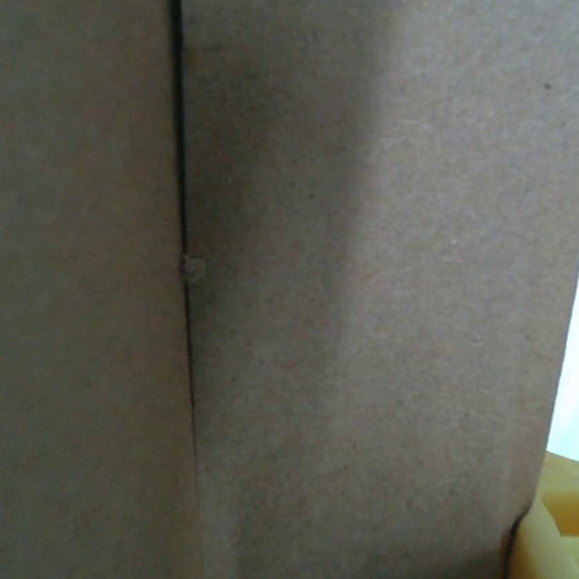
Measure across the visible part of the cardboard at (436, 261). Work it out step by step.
True size ≈ 4.1 cm
Opposite edges: (199, 261), (576, 261)
Size in pixels = 576 - 199 = 377 px
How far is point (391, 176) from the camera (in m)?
0.055
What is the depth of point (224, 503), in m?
0.061
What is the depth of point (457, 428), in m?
0.062
